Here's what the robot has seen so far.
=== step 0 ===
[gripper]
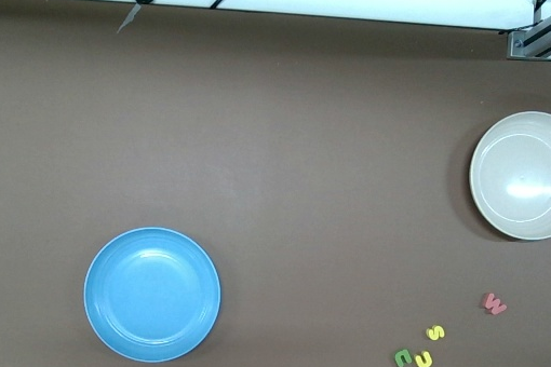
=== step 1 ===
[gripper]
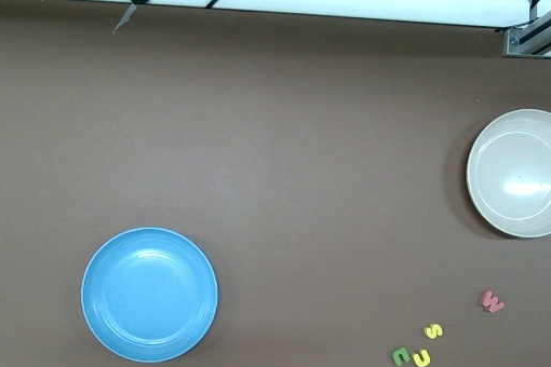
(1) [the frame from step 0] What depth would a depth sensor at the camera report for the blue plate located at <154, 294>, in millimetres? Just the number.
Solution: 628
